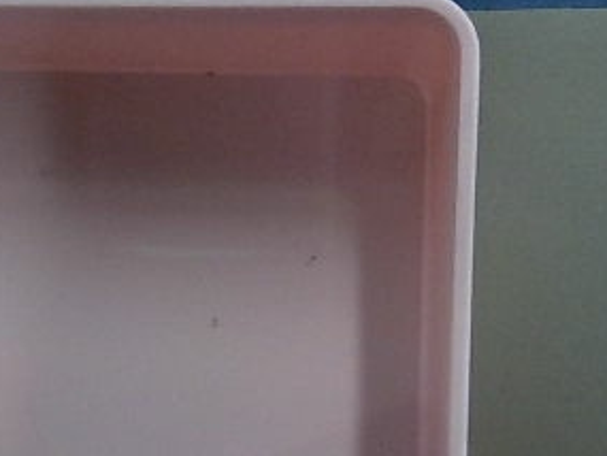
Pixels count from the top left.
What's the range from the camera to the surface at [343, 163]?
The camera is 13.2 in from the surface at [343, 163].
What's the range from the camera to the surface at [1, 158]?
The camera is 13.7 in from the surface at [1, 158].
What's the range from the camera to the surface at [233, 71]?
The camera is 13.2 in from the surface at [233, 71].
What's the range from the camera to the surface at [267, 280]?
The camera is 13.4 in from the surface at [267, 280].
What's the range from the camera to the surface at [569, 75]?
The camera is 12.8 in from the surface at [569, 75].
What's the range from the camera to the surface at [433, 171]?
The camera is 12.7 in from the surface at [433, 171].
